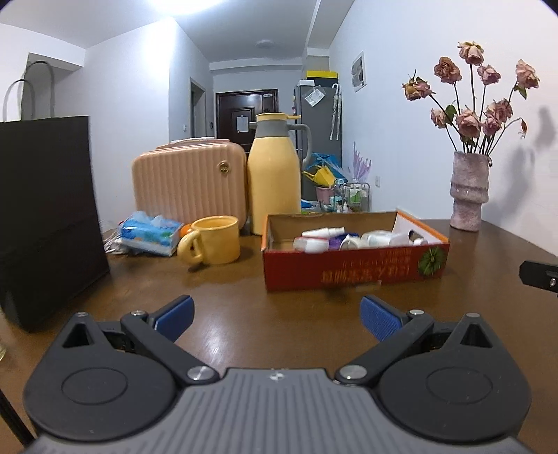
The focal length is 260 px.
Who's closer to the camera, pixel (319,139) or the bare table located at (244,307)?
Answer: the bare table located at (244,307)
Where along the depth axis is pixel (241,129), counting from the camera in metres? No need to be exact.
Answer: 4.5 metres
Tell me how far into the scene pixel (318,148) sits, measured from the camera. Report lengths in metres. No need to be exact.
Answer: 3.0 metres
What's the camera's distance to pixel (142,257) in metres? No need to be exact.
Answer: 0.5 metres
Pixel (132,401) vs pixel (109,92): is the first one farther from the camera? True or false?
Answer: false
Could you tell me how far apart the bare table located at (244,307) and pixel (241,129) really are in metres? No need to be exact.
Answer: 4.6 metres
